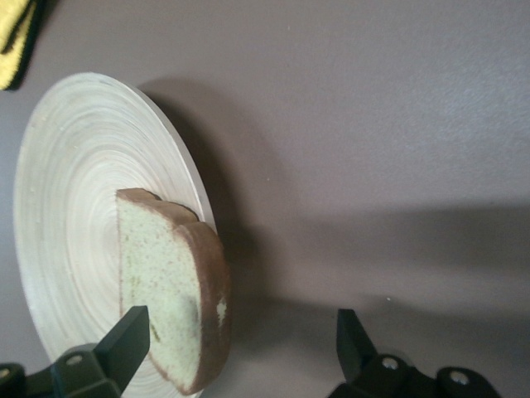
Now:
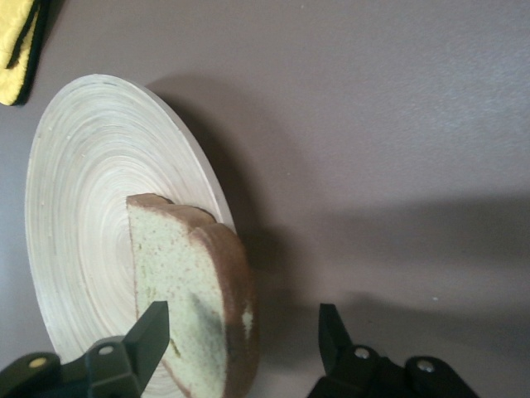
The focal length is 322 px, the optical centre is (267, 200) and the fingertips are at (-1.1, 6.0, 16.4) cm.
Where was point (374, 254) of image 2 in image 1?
[340, 256]
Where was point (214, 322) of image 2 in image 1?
[192, 310]
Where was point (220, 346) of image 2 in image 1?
[196, 332]
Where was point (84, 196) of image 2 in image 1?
[74, 186]
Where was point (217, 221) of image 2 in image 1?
[199, 220]
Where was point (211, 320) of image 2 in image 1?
[189, 309]
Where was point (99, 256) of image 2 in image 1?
[86, 244]
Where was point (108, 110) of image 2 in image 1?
[103, 107]
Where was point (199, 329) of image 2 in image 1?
[178, 317]
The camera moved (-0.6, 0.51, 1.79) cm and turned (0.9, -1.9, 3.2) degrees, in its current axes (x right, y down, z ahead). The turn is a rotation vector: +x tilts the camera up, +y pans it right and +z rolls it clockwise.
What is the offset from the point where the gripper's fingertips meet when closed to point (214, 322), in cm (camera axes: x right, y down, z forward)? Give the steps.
Match in image 1: (192, 310)
Lens distortion: small
Corrected for the turn = (192, 310) rotated by (-0.9, 1.9, -3.2) degrees = (209, 319)
Shift in x = 209 − 214 = -5 px, too small to triangulate
Depth ≈ 16.0 cm
Right of the camera = (x − centre x) × depth / focal length = (214 − 267) × 16.0 / 322 = -2.6 cm
Down from the camera = (y − centre y) × depth / focal length = (322 − 200) × 16.0 / 322 = 6.1 cm
Offset = (right, down, depth) − fingertips = (-2.6, 6.1, 16.0) − (-1.1, 6.0, 16.4) = (-1.5, 0.1, -0.4) cm
Between the fingers? yes
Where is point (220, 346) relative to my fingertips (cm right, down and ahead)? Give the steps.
Match in image 1: (196, 332)
Lens distortion: small
Corrected for the turn = (196, 332) rotated by (-0.9, 1.9, -3.2) degrees = (214, 341)
Shift in x = 214 − 220 = -6 px, too small to triangulate
Depth ≈ 15.8 cm
Right of the camera = (x − centre x) × depth / focal length = (220 − 267) × 15.8 / 322 = -2.3 cm
Down from the camera = (y − centre y) × depth / focal length = (346 − 200) × 15.8 / 322 = 7.2 cm
Offset = (right, down, depth) − fingertips = (-2.3, 7.2, 15.8) − (-1.1, 6.0, 16.4) = (-1.2, 1.2, -0.6) cm
Between the fingers? maybe
